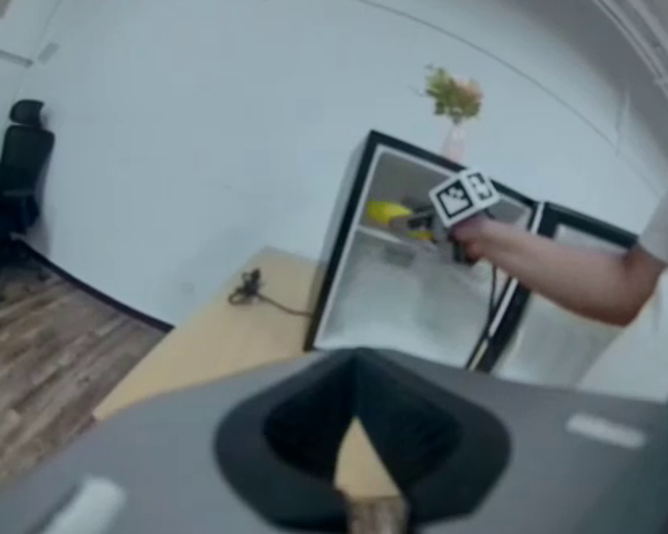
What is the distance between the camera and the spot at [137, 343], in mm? 1199
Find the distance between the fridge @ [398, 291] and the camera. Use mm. 691
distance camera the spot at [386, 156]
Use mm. 419
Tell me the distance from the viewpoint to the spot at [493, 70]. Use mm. 921
